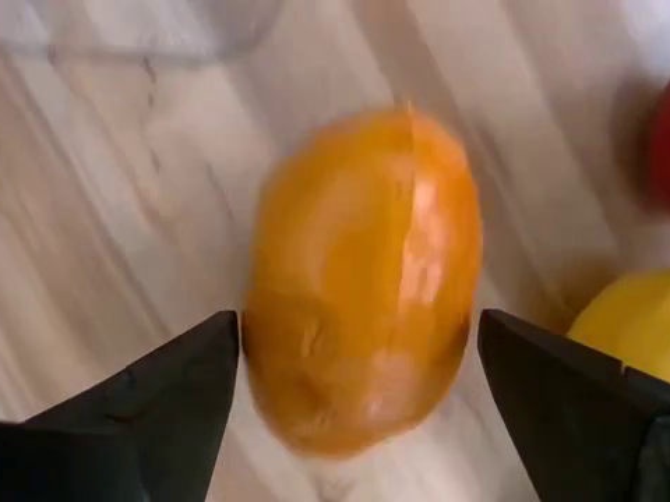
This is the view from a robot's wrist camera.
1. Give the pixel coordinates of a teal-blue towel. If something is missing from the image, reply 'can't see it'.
can't see it
2. What's the depth to the smooth orange oval fruit seen at column 360, row 279, in centimeters? Roughly is fine. If something is missing from the image, reply 'can't see it'.
Approximately 9 cm
